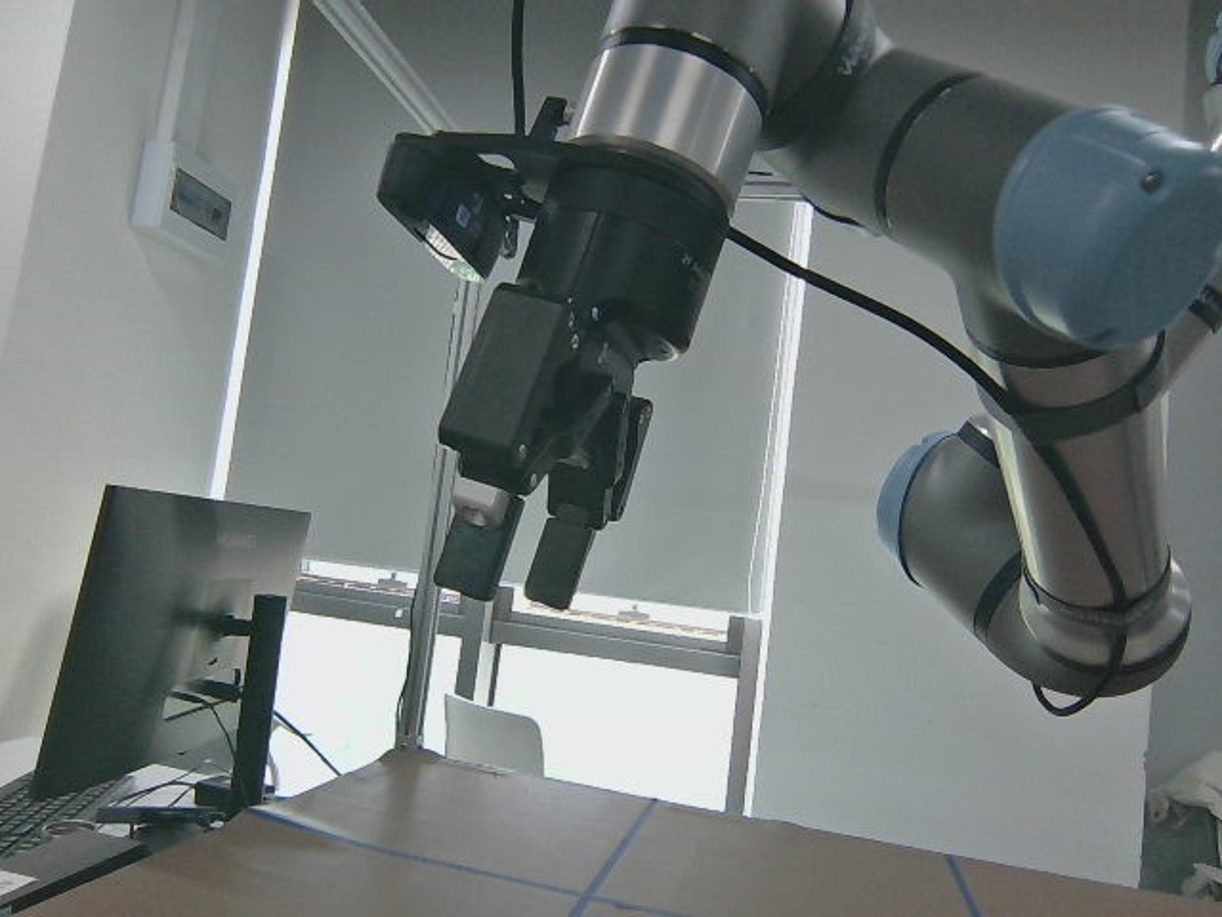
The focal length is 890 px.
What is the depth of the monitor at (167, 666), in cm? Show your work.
Real size ≈ 29.7 cm
Endpoints: (143, 764), (209, 499)
Apparent size = sqrt((209 - 143)^2 + (764 - 499)^2) = 273 px
Distance from the camera = focal length * real size / apparent size = 890 * 29.7 / 273 = 96.8 cm
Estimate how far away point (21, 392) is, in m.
2.112
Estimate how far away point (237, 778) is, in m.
1.092
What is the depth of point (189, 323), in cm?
265.4
